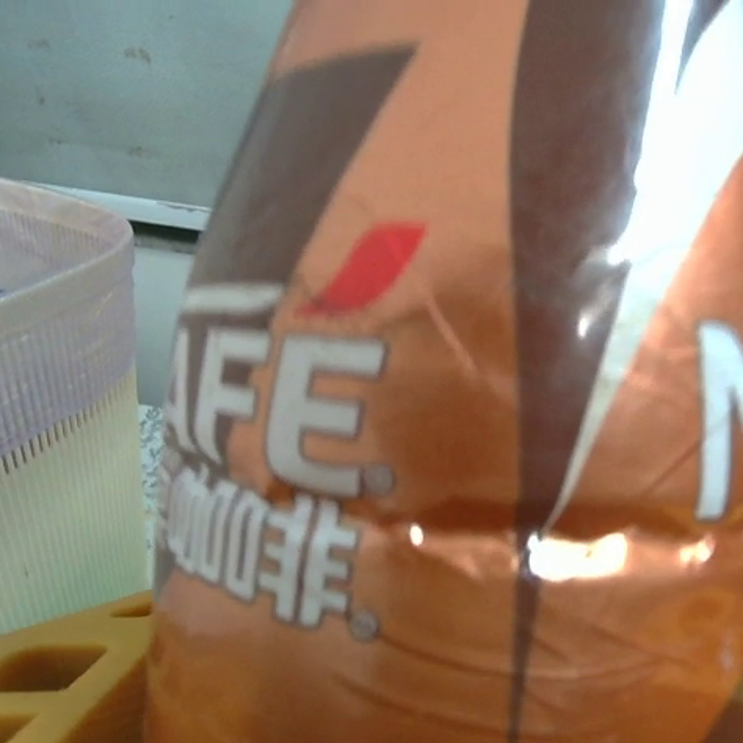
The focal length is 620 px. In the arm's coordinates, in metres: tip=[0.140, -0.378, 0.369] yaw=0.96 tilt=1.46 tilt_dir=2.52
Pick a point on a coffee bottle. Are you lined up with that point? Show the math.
Coffee bottle: at (477, 394)
Where the gripper would land if lowered straight down: (435, 606)
Offset right in the picture ≈ -0.002 m
Offset up in the picture ≈ -0.017 m, ignoring height (the point only appears above the landing spot because of the viewpoint)
Picture right, in the arm's axes = (cos(yaw), sin(yaw)) = (cos(0.96), sin(0.96)) = (0.574, 0.819)
Picture up, in the arm's axes = (-sin(yaw), cos(yaw)) = (-0.819, 0.574)
Move = offset right × picture right + offset up × picture up = -0.002 × (0.574, 0.819) + (-0.017) × (-0.819, 0.574) = (0.013, -0.011) m
Target = tip + move = (0.140, -0.378) + (0.013, -0.011) = (0.153, -0.389) m
Length of the move = √(0.013² + (-0.011)²) = 0.017 m
Lined up (within 0.02 m)? 0.017 < 0.02, so yes
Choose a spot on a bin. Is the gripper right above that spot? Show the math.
Bin: at (22, 394)
Where the gripper would land if lowered straight down: (435, 606)
Offset right in the picture ≈ -0.207 m
Offset up in the picture ≈ 0.207 m
Picture right, in the arm's axes = (cos(yaw), sin(yaw)) = (cos(0.96), sin(0.96)) = (0.574, 0.819)
Picture up, in the arm's axes = (-sin(yaw), cos(yaw)) = (-0.819, 0.574)
Move = offset right × picture right + offset up × picture up = -0.207 × (0.574, 0.819) + 0.207 × (-0.819, 0.574) = (-0.288, -0.051) m
Target = tip + move = (0.140, -0.378) + (-0.288, -0.051) = (-0.148, -0.429) m
Length of the move = √((-0.288)² + (-0.051)²) = 0.292 m
Lined up (within 0.02 m)? 0.292 ≥ 0.02, so no
